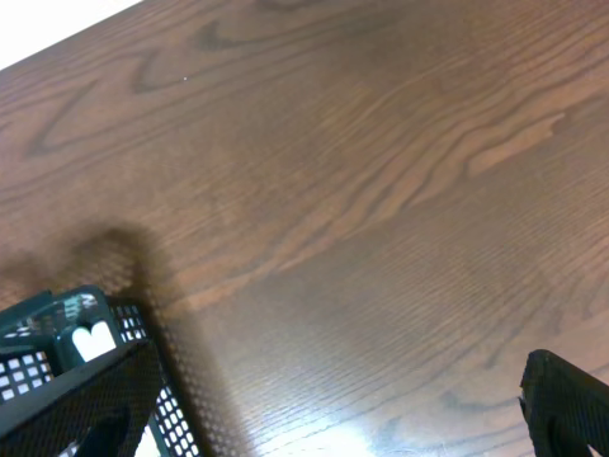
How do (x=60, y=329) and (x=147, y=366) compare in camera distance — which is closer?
(x=147, y=366)

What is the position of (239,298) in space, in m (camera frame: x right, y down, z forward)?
(-0.067, 0.073, 0.435)

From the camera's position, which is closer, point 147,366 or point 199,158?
point 147,366

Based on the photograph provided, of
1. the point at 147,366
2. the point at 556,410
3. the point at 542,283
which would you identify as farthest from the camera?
the point at 542,283

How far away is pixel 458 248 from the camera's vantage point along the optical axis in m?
0.410

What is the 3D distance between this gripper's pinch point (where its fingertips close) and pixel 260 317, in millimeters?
344

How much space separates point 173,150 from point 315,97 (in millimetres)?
166

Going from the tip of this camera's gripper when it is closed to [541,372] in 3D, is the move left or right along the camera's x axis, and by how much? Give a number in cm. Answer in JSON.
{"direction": "right", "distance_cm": 4.3}

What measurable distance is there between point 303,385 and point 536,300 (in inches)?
9.78

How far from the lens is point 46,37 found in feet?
1.587

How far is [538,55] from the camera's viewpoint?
419 millimetres

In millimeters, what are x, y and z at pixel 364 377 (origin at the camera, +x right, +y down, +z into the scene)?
(61, 149, 409)

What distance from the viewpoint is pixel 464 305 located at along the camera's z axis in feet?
1.322

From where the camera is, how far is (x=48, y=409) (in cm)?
6.9

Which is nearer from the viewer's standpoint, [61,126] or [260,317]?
[260,317]

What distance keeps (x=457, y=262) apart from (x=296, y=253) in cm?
16.5

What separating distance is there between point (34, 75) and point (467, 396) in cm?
58.9

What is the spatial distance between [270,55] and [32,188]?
0.995 feet

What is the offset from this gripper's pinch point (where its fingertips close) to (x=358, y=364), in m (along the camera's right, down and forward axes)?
(0.047, 0.103, 0.317)

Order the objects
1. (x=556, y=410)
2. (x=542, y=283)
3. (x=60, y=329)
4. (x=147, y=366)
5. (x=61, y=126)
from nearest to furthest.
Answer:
(x=556, y=410)
(x=147, y=366)
(x=542, y=283)
(x=60, y=329)
(x=61, y=126)

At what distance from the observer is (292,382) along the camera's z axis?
1.373ft

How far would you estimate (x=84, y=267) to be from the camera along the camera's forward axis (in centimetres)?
46.1

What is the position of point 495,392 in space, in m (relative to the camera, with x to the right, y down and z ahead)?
(0.188, 0.162, 0.390)

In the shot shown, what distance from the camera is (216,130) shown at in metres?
0.458

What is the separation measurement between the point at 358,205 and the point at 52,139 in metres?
0.351

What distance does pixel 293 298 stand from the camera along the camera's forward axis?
427 millimetres

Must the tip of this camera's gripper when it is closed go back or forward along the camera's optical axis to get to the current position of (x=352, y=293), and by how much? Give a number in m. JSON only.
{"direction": "forward", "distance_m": 0.325}
